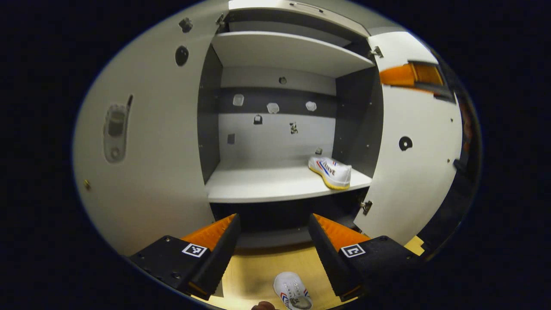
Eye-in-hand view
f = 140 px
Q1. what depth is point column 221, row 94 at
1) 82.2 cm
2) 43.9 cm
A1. 2

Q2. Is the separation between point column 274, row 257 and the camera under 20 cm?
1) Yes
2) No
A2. 2

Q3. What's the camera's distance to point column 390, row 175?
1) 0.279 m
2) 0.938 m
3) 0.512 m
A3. 1

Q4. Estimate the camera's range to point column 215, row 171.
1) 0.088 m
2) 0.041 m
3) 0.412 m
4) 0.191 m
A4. 3

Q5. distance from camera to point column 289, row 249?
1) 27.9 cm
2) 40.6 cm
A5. 2

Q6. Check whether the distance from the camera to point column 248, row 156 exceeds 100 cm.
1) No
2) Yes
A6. 1

